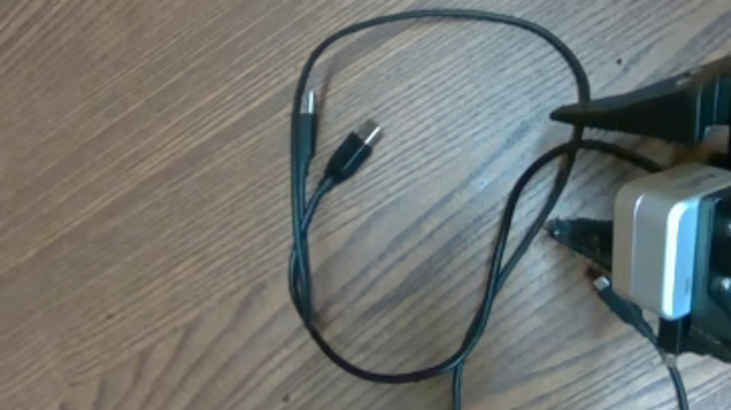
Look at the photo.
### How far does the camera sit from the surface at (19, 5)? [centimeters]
43.9 centimeters.

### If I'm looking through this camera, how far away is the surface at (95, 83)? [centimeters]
42.3 centimeters.

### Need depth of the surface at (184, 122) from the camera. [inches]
16.1 inches.

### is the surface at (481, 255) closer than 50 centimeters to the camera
Yep.

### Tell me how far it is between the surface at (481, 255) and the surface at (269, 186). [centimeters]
13.1 centimeters.

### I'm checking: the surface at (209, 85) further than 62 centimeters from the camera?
Nope.

